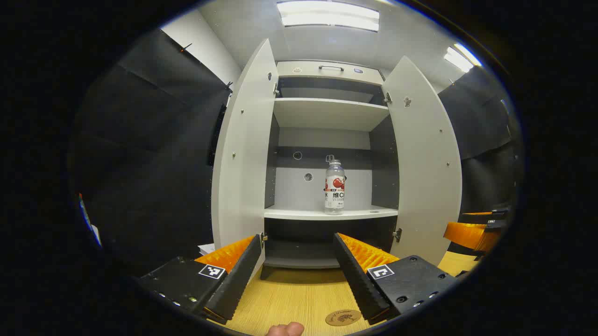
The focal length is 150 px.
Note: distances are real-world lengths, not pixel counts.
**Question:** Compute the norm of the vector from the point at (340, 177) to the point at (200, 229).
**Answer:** Approximately 84.8 cm.

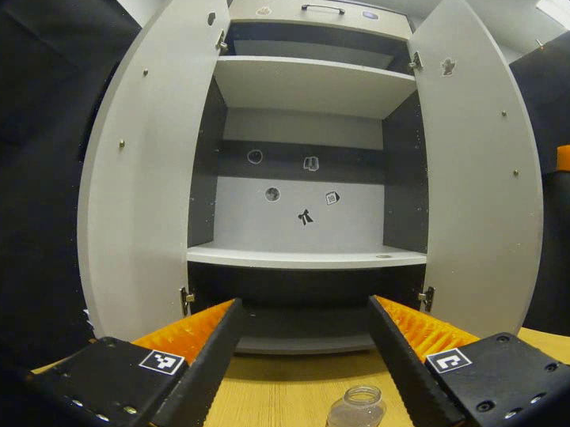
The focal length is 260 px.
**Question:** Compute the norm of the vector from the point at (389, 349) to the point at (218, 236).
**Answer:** Approximately 62.0 cm.

